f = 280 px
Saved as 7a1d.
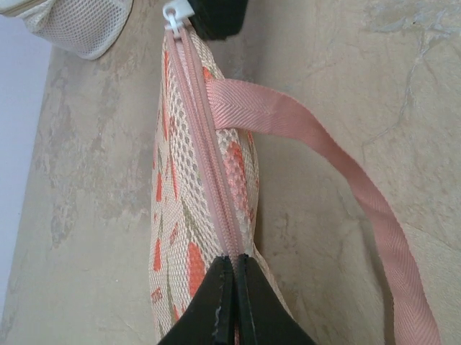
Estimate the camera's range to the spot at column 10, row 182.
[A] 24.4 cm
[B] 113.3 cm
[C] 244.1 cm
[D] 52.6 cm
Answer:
[D] 52.6 cm
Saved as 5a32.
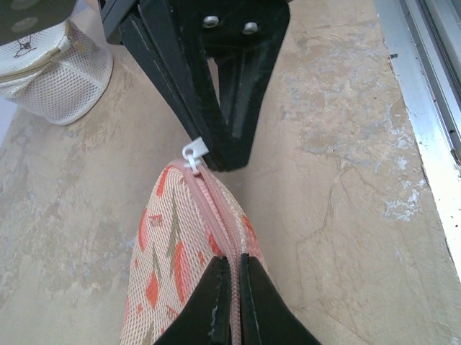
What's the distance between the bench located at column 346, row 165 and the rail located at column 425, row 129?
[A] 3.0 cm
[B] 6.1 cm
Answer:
[B] 6.1 cm
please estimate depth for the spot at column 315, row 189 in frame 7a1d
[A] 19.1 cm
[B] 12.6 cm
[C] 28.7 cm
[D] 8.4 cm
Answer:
[A] 19.1 cm
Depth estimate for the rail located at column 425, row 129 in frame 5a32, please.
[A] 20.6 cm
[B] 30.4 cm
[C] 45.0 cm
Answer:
[A] 20.6 cm
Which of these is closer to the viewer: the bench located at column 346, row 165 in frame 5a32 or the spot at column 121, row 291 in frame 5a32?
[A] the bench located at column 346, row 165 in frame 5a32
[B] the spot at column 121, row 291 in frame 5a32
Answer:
[A] the bench located at column 346, row 165 in frame 5a32
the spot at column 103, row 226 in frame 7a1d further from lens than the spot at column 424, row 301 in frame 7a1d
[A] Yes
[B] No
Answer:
[A] Yes
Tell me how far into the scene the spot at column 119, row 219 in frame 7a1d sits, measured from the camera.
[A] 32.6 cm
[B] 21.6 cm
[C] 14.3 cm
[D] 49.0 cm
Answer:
[A] 32.6 cm
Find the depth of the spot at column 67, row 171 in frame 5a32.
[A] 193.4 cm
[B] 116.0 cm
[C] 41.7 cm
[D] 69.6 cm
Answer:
[C] 41.7 cm
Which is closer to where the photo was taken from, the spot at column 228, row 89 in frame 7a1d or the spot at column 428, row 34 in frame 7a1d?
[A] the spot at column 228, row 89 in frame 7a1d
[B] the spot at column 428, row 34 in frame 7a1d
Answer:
[A] the spot at column 228, row 89 in frame 7a1d
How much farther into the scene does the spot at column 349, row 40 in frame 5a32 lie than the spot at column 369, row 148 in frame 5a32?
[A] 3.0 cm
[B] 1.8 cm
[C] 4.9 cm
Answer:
[C] 4.9 cm
